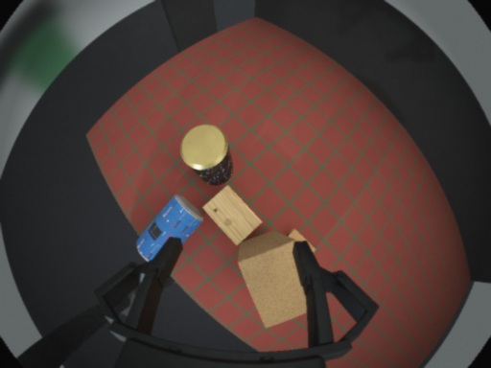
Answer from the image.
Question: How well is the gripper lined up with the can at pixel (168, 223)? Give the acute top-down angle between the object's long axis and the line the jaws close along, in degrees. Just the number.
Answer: 49

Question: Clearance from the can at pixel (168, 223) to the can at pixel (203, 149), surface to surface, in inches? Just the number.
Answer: 1.9

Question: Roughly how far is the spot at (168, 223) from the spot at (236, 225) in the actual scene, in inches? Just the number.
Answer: 4.3

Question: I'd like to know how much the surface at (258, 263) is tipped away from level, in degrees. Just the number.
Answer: 0

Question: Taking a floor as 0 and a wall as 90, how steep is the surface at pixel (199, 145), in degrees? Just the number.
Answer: 0

